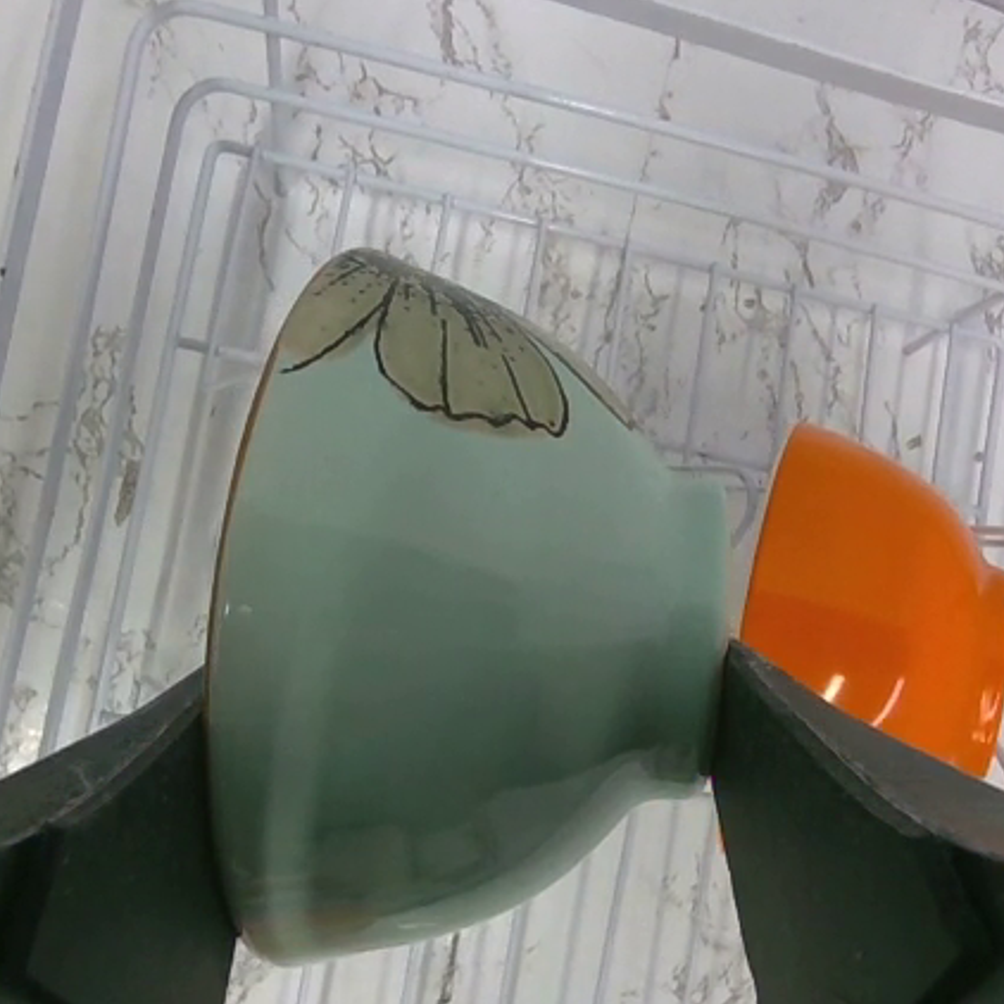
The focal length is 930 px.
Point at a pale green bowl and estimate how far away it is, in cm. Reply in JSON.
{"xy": [467, 645], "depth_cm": 11.0}
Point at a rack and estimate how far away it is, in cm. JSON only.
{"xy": [959, 367], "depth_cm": 34.6}
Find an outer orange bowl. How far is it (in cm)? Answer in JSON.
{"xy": [874, 600], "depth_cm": 20.1}
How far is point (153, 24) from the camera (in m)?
0.297
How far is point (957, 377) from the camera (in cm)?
34.5
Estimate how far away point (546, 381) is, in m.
0.124
